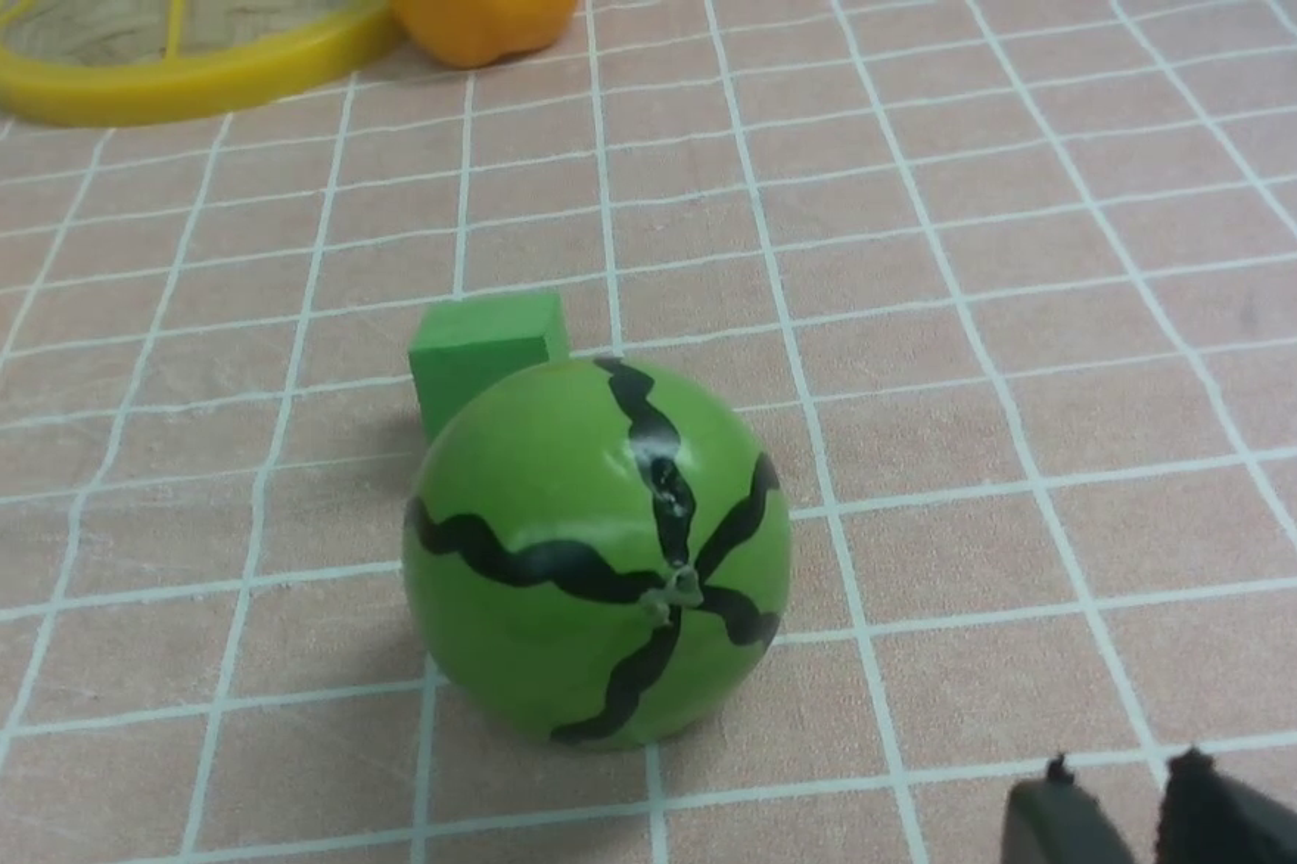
For a two-finger grasp, how wide is the toy watermelon at x=596, y=553? Answer: 7.3 cm.
What's the range from the camera to the toy watermelon at x=596, y=553? Answer: 23.2 cm.
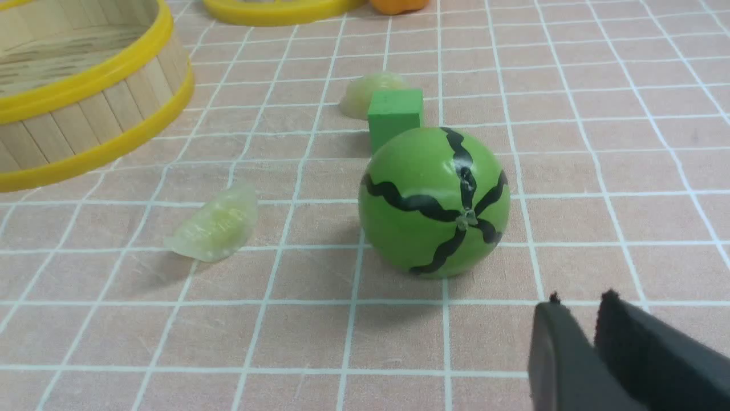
For a two-finger grasp, how wide is the dumpling at x=214, y=225? Answer: 3.4 cm.
What's the range from the camera to the dumpling at x=214, y=225? Answer: 30.8 cm.
